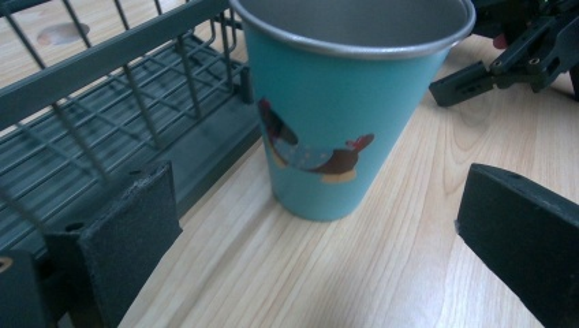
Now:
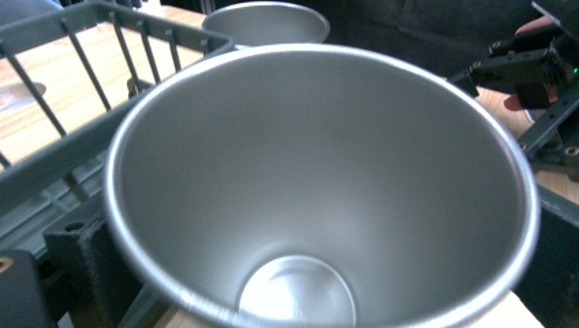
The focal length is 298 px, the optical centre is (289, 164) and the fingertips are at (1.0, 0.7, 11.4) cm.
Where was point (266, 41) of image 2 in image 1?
out of view
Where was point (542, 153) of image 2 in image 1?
[514, 68]
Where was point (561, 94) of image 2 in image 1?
[534, 22]
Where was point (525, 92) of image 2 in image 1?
[509, 28]
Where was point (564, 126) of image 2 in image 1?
[533, 47]
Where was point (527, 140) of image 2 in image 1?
[502, 58]
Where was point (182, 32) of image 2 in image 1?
out of view
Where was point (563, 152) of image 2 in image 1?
[528, 63]
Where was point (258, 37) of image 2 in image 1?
out of view
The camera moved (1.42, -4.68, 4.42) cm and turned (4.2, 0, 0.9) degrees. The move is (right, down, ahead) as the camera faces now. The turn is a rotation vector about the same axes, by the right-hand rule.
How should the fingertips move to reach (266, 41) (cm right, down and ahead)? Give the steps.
Match in image 1: out of view, so can't triangulate
Depth by eye ≈ 22.4 cm
Right of the camera = (x − centre x) × depth / focal length = (266 − 289) × 22.4 / 298 = -1.7 cm
Down from the camera = (y − centre y) × depth / focal length = (41 − 164) × 22.4 / 298 = -9.2 cm
From the fingertips = (right, down, depth) − fingertips = (-1.7, -9.2, 22.4) − (1.0, 0.7, 11.4) = (-2.7, -9.9, 11.0) cm
Would the fingertips close on that exact spot? no
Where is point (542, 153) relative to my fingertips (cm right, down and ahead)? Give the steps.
Match in image 1: (514, 68)
Lens distortion: small
Corrected for the turn = (514, 68) rotated by (-4.2, 0, -0.9) degrees = (508, 88)
Shift in y = 88 − 153 = -65 px
Pixels from centre = 88 − 164 = -76 px
Depth = (focal length × move down − pixels from centre × move ahead) / shift = (298 × (-4.68) − (-76) × 4.42) / (-65) = (-1394.64 − (-335.92)) / (-65) = -1058.72 / (-65) = 16.3 cm
Right of the camera ≈ 14.1 cm
Down from the camera ≈ -0.6 cm
From the fingertips = (right, down, depth) − fingertips = (14.1, -0.6, 16.3) − (1.0, 0.7, 11.4) = (13.1, -1.3, 4.9) cm
Would the fingertips close on that exact spot? no
